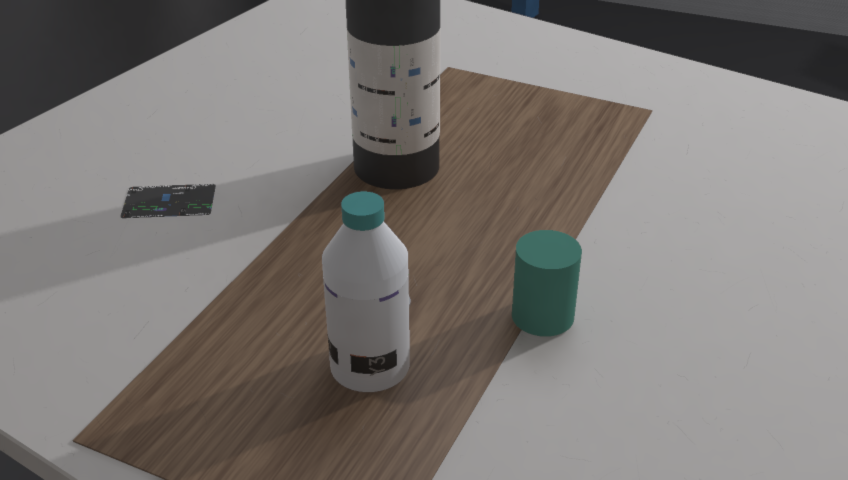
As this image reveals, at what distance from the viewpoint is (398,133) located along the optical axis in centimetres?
96.4

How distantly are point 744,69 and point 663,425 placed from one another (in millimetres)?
2560

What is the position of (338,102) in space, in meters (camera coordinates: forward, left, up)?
(1.151, 0.098, 0.157)

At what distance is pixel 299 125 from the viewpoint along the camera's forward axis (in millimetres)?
1109

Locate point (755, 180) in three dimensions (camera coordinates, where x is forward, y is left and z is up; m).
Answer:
(1.018, -0.334, 0.060)

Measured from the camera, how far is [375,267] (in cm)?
71.2

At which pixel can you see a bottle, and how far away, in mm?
(366,298), 720 mm

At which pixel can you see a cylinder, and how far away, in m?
[546,282], 0.793 m

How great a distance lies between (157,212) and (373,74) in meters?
0.249

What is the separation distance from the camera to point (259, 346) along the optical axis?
0.817 metres

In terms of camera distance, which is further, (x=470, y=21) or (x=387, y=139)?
(x=470, y=21)

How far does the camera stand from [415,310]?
853mm

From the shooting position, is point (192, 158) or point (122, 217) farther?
point (192, 158)

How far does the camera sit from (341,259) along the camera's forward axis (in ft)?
2.346

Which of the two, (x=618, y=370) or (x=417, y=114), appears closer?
(x=618, y=370)

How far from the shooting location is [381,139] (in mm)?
970

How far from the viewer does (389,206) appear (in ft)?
3.210

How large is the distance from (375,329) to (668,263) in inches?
12.19

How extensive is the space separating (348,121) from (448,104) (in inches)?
4.59
